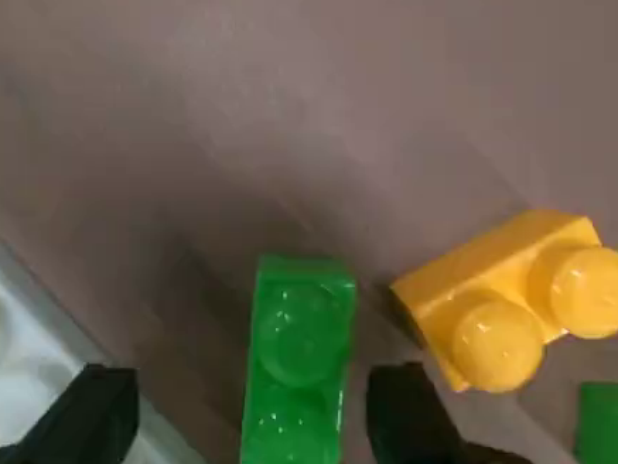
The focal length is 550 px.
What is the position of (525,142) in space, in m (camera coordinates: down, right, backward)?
(-0.033, 0.080, -0.203)

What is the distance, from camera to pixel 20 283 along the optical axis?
187 mm

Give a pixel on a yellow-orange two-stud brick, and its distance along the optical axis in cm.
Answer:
(521, 311), 15.5 cm

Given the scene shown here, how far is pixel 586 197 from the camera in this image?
0.21 meters

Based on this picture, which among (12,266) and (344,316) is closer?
(344,316)

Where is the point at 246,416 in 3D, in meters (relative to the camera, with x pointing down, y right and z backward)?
(0.055, -0.019, -0.164)

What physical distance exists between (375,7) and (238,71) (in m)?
0.06

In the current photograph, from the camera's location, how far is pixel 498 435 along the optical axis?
0.713ft

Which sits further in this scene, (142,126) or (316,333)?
(142,126)

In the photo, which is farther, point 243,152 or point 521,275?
point 243,152

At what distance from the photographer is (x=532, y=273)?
16.7cm

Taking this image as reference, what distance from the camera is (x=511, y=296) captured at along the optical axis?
0.17m

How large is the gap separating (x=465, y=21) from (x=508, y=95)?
0.102 feet

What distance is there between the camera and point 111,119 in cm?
19.2

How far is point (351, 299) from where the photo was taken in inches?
6.55

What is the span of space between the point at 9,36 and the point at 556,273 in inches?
7.72

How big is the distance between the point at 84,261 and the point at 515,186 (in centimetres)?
16.1

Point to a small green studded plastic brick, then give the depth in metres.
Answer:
(294, 385), 0.152 metres

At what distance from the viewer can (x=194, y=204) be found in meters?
0.20
